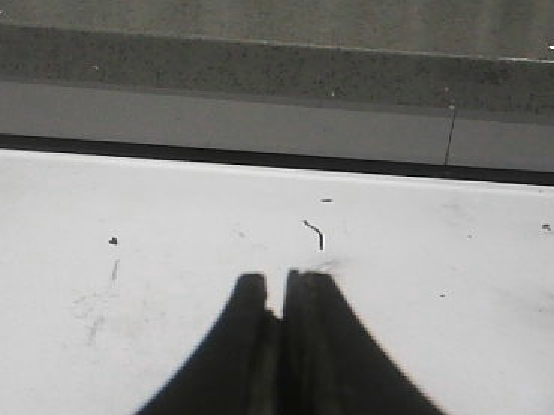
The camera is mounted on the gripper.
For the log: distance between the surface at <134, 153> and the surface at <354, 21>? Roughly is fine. approx 20 centimetres
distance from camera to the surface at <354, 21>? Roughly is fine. That's 55 centimetres.
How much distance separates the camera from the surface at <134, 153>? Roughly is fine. Roughly 56 centimetres.
